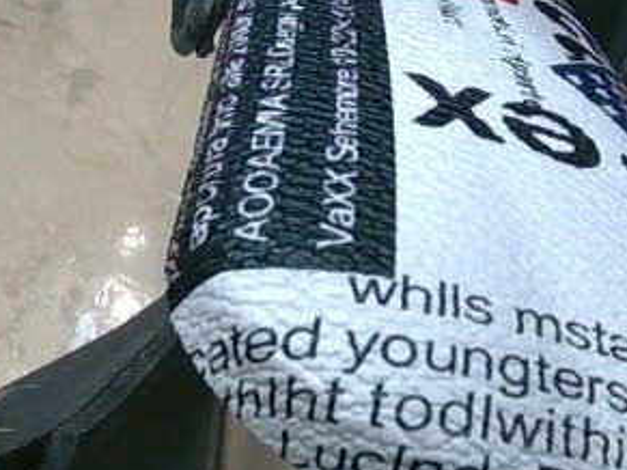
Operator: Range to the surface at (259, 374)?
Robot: 6.9 centimetres
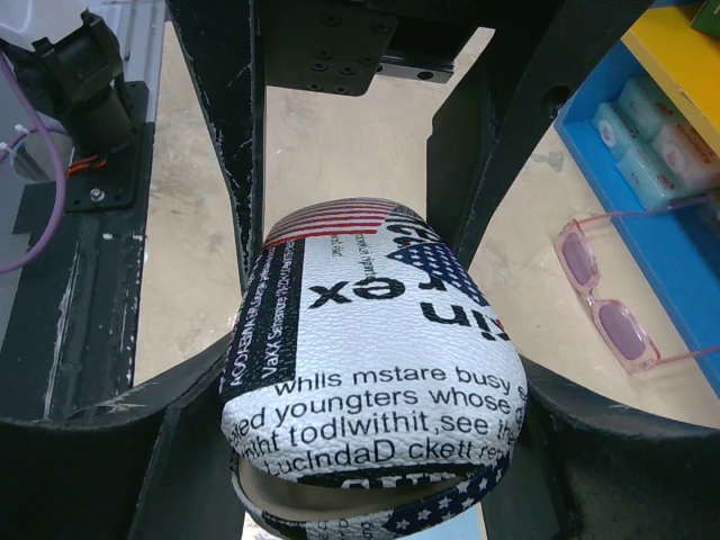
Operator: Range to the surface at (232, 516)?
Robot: 10.4 centimetres
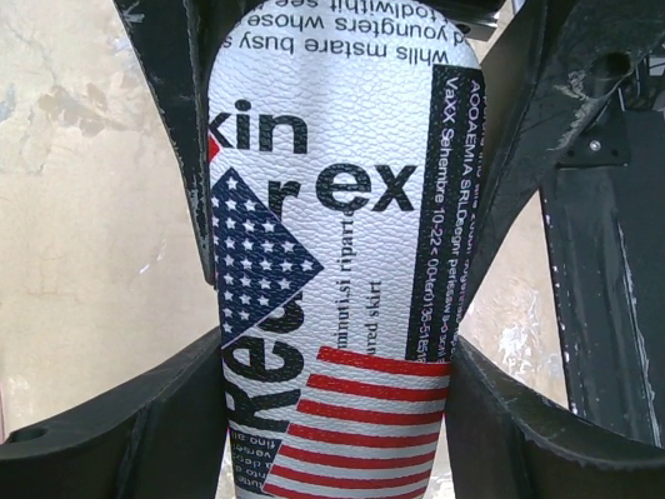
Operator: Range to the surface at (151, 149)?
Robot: 40.8 centimetres
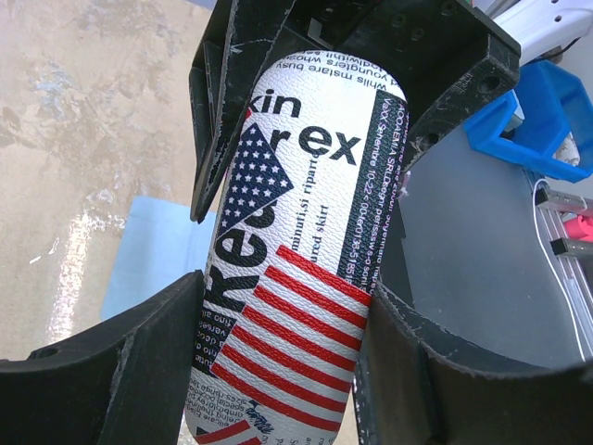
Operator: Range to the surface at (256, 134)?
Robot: 12.8 centimetres
